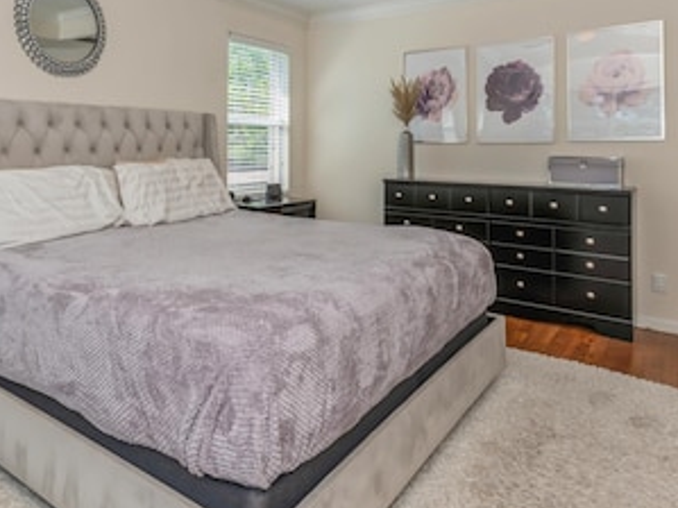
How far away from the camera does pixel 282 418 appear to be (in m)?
1.40

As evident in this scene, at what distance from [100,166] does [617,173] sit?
3.42 meters

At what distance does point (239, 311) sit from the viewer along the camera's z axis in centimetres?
158

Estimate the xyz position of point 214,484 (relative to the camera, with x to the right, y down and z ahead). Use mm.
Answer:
(-331, 566, 1436)

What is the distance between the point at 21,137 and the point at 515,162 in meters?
3.61

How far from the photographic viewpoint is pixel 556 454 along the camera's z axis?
255 cm

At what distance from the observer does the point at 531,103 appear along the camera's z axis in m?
4.40

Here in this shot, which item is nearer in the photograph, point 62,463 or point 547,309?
point 62,463

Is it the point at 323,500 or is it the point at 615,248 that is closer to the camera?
the point at 323,500

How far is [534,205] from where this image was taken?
162 inches

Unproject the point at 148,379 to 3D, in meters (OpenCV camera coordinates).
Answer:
(-0.54, 0.34, 1.50)

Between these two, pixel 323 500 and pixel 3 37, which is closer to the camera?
pixel 323 500

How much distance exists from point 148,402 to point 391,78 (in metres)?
4.05

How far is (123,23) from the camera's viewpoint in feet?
11.0

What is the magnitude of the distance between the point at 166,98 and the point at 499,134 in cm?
264

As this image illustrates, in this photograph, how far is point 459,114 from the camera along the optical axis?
466 centimetres

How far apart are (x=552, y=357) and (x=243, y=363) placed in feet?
8.75

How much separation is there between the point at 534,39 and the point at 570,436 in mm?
2952

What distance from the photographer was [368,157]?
16.8ft

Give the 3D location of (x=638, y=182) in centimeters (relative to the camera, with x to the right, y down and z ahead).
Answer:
(203, -55, 424)

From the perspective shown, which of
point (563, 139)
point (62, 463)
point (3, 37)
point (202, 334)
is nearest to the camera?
point (202, 334)

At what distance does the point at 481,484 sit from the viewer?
2.30 m

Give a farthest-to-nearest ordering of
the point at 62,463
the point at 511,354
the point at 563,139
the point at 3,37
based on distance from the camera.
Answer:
the point at 563,139
the point at 511,354
the point at 3,37
the point at 62,463
